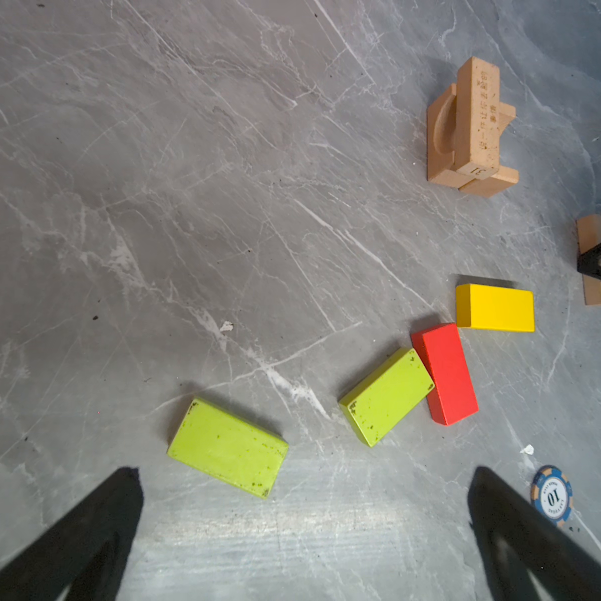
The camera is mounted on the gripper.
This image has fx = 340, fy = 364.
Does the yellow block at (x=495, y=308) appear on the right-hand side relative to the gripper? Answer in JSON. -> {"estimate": true}
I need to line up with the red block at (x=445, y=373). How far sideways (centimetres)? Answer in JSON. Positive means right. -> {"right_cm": 9.9}
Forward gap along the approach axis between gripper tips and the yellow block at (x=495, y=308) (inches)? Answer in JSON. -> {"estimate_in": 6.1}
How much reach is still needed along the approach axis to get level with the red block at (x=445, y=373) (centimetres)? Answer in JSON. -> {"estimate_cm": 12.1}
